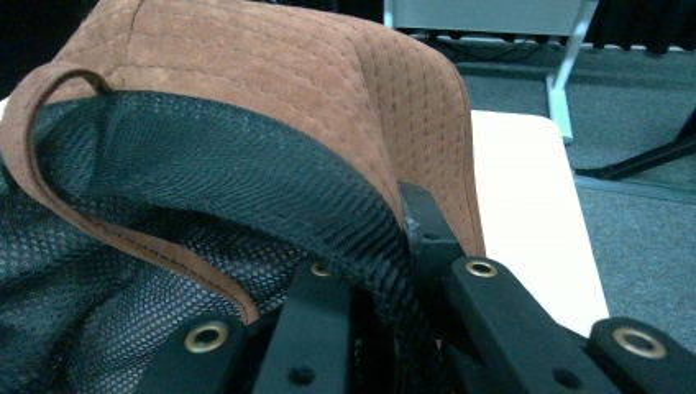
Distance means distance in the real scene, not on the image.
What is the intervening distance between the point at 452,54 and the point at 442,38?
0.614 feet

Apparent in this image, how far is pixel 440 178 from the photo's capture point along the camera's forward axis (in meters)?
0.146

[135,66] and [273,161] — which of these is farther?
[135,66]

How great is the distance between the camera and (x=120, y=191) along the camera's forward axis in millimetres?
74

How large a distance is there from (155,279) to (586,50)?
2.315 metres

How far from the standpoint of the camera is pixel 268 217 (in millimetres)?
69

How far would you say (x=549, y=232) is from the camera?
314 mm

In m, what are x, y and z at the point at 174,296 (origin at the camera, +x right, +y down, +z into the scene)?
(-0.044, 0.025, 0.090)

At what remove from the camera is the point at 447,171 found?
0.149 meters

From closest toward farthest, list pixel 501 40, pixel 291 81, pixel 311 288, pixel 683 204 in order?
1. pixel 311 288
2. pixel 291 81
3. pixel 683 204
4. pixel 501 40

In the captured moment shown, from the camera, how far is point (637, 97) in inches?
59.60

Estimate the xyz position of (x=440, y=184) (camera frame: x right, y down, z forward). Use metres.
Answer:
(0.038, -0.005, 0.145)

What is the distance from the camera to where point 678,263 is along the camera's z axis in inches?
37.47

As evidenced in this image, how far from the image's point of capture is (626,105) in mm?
1480

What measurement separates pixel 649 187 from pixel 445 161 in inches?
52.88

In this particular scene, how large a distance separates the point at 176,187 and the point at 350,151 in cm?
4.0

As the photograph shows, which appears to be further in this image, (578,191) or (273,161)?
(578,191)
